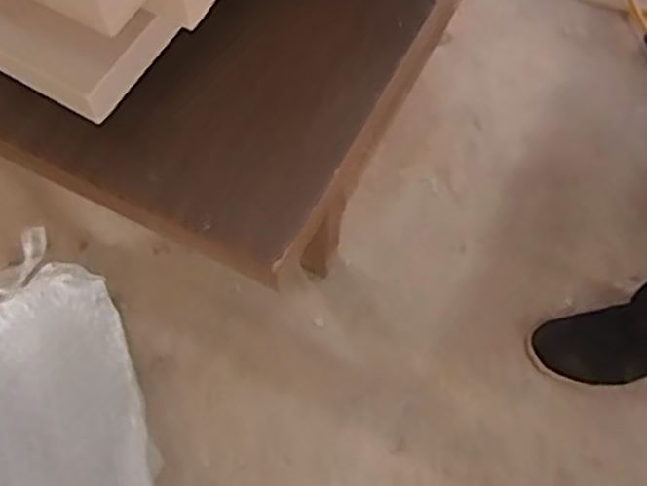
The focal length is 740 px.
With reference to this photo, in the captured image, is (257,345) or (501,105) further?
(501,105)

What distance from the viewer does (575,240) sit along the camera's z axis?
3.384 feet

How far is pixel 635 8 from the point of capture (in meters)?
1.182

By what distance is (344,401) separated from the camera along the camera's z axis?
0.959 m

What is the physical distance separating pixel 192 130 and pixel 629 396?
2.599 feet

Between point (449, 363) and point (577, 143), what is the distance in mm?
385

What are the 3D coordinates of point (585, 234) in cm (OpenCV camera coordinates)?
(36.3, -1.1, 103.5)

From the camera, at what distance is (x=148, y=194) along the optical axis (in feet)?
1.019

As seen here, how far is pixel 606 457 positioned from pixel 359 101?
28.41 inches

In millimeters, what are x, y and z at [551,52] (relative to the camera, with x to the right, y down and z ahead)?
(339, -282, 1129)

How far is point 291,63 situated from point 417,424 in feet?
2.304

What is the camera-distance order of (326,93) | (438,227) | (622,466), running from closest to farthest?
1. (326,93)
2. (622,466)
3. (438,227)

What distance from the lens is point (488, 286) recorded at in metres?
1.015

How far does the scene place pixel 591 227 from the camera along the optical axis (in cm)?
103.9

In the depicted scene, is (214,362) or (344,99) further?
(214,362)

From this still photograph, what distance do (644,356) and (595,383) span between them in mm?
66

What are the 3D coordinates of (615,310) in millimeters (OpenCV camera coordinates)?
(373, 86, 946)

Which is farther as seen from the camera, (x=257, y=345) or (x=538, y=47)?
(x=538, y=47)

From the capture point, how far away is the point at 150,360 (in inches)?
38.04

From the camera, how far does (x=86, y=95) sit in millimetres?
287

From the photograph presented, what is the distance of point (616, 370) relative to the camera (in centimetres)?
92.1

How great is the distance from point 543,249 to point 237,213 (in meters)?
0.798

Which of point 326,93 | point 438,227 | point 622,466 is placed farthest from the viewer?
point 438,227
